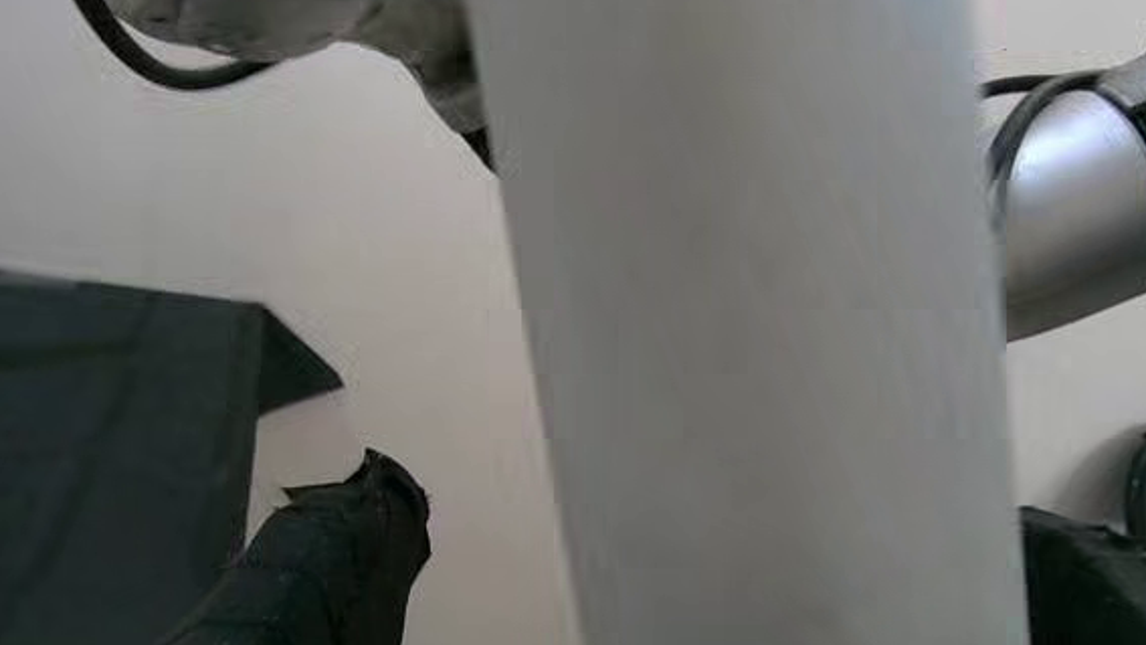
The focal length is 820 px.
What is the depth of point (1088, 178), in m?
0.231
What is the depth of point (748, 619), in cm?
6.3
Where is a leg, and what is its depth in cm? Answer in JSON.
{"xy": [760, 409], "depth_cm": 6.0}
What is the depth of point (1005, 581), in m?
0.069
